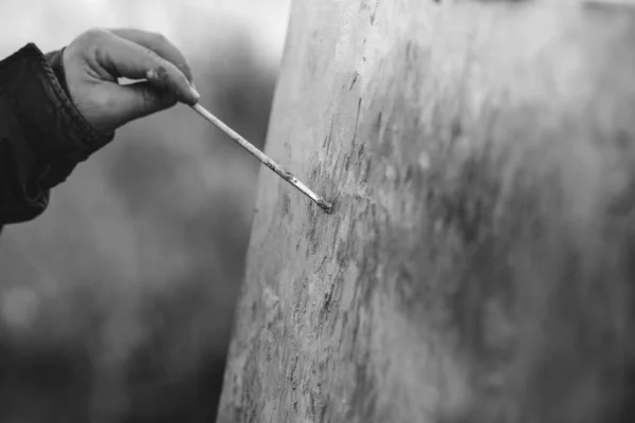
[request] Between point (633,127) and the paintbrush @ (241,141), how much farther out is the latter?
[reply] approximately 213 millimetres
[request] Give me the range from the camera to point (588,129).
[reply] approximately 379 millimetres
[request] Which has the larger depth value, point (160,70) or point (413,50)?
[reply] point (160,70)
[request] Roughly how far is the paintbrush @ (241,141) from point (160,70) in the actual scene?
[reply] approximately 94 millimetres
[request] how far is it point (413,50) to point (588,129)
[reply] approximately 108 millimetres
